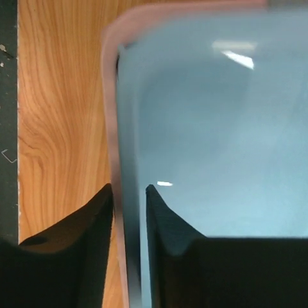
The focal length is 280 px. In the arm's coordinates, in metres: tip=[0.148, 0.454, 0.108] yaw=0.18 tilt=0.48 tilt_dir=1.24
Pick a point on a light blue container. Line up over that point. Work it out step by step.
Light blue container: pixel (256, 128)
Going straight down, the gripper lands at: (108, 132)
Error right in the picture ≈ 0.114 m
Error up in the picture ≈ 0.004 m
Picture right, in the arm's axes = (cos(yaw), sin(yaw)) = (cos(0.18), sin(0.18)) = (0.984, 0.179)
Picture up, in the arm's axes = (-sin(yaw), cos(yaw)) = (-0.179, 0.984)
Move = error right × picture right + error up × picture up = 0.114 × (0.984, 0.179) + 0.004 × (-0.179, 0.984) = (0.111, 0.024) m
Target = tip + move = (0.148, 0.454) + (0.111, 0.024) = (0.259, 0.478) m
Distance to move = √(0.111² + 0.024²) = 0.114 m
Lined up before the move (within 0.02 m)? 0.114 ≥ 0.02, so no
